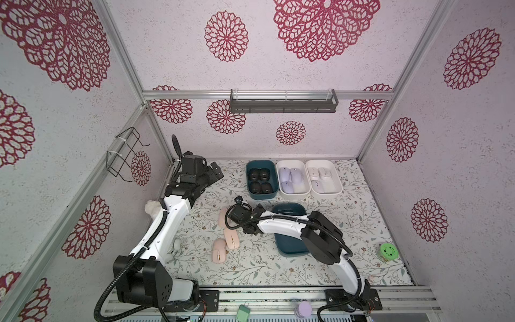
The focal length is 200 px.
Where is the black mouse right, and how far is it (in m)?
(252, 173), 1.130 m
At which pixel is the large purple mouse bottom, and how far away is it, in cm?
(297, 174), 112.1 cm
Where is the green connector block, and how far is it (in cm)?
(243, 311), 71.1 cm
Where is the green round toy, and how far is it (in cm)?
(387, 251), 83.0 cm
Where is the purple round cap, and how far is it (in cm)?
(303, 310), 65.8 cm
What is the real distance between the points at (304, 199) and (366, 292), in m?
0.495
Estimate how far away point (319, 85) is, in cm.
92.9
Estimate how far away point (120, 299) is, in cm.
42.9
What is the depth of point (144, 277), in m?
0.397
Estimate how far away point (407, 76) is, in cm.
86.9
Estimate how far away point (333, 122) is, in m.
1.094
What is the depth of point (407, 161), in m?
0.911
